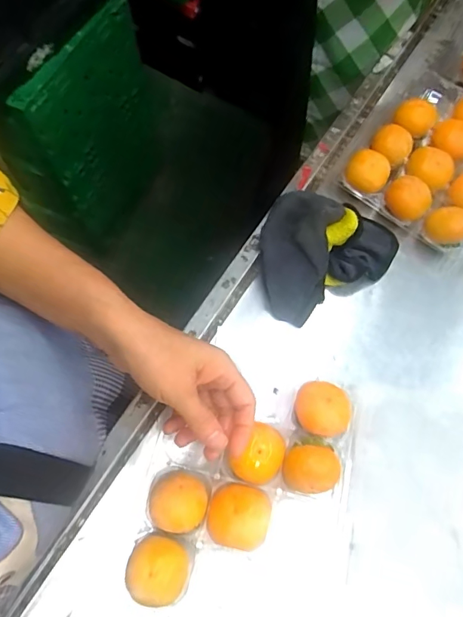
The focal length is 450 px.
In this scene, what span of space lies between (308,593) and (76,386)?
0.27 m

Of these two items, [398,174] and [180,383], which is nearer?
[180,383]

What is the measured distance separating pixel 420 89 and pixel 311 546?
1.803 ft

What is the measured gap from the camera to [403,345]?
466mm

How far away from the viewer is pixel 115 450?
0.40 metres

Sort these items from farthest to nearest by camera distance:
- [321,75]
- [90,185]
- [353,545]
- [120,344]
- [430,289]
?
[90,185]
[321,75]
[430,289]
[353,545]
[120,344]

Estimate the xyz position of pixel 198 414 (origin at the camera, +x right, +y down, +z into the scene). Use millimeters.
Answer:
(-23, 74, 312)

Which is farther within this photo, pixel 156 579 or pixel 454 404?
pixel 454 404

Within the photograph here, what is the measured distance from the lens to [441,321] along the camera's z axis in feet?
1.56

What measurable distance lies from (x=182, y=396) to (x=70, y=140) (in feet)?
3.08

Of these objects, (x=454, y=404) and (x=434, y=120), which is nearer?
(x=454, y=404)

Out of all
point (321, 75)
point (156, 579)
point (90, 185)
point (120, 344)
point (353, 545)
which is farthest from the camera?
point (90, 185)

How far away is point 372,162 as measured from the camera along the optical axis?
0.49 meters

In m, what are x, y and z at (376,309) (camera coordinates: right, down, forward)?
(0.158, 0.001, 0.483)

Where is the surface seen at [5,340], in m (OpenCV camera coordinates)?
(-0.163, 0.023, 0.326)

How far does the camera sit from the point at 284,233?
0.46m

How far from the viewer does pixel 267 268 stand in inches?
18.12

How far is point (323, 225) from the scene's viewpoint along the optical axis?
0.46m

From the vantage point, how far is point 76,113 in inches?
40.29

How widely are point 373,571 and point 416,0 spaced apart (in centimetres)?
63.3

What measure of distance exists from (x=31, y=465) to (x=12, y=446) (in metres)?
0.02

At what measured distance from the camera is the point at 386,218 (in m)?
0.51

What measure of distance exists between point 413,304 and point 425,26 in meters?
0.41
